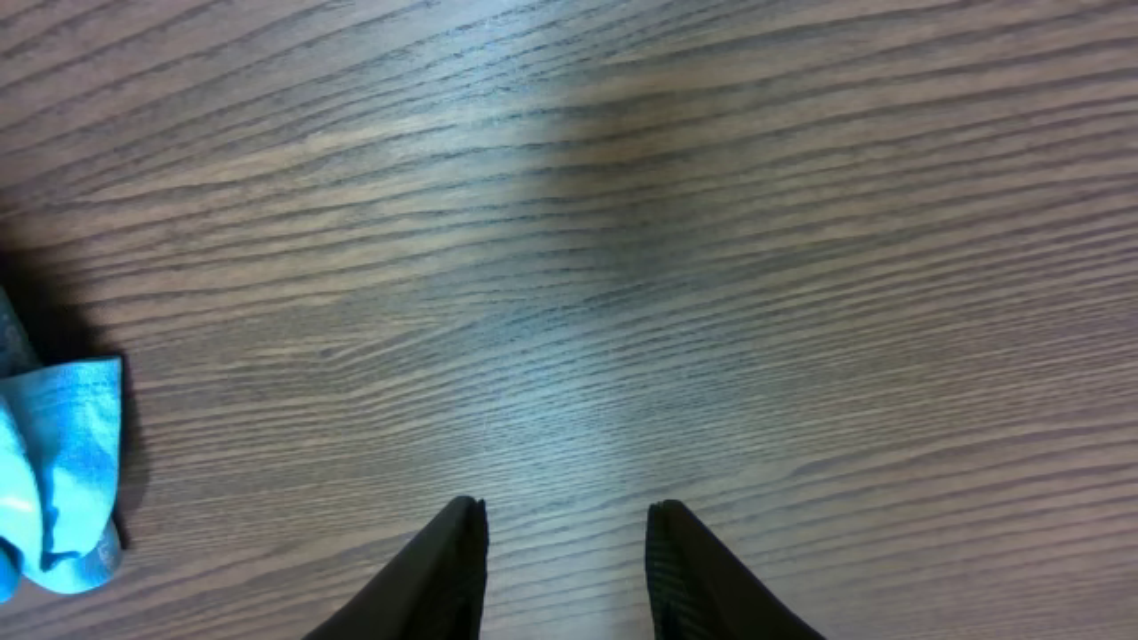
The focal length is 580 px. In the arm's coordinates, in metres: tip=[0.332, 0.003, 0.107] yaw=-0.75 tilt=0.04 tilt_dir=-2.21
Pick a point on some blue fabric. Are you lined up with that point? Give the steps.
Blue fabric: at (61, 400)
Spot straight below the gripper: (564, 267)
Offset right in the image: about -0.187 m
Offset up in the image: about -0.050 m
Image right, in the arm's axes = (cos(yaw), sin(yaw)) = (cos(-0.75), sin(-0.75)) = (0.732, -0.682)
Image up, in the arm's axes = (-sin(yaw), cos(yaw)) = (0.682, 0.732)
Move = offset right * image right + offset up * image up = -0.187 * (0.732, -0.682) + (-0.050) * (0.682, 0.732) = (-0.171, 0.091) m
Target = tip + move = (0.332, 0.003) + (-0.171, 0.091) = (0.161, 0.094) m
Length of the move = sqrt((-0.171)^2 + 0.091^2) = 0.194 m
Lined up (within 0.02 m)? 0.194 >= 0.02, so no
